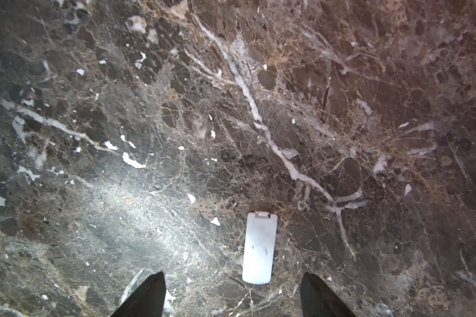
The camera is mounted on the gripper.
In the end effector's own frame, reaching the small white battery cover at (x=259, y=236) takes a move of 25 mm right, 26 mm down and 59 mm forward.
